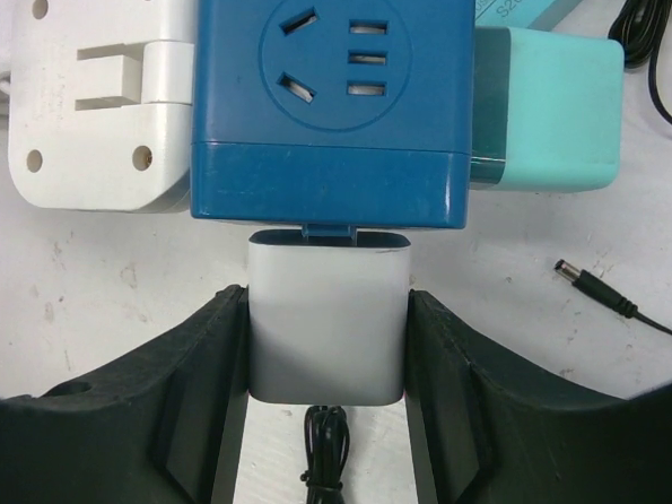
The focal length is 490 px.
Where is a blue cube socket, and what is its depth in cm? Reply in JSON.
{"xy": [334, 79], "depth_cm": 9.9}
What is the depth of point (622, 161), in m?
0.207
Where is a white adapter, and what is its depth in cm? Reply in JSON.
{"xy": [105, 17], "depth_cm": 11.7}
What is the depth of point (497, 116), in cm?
12.1
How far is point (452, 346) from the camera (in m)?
0.095
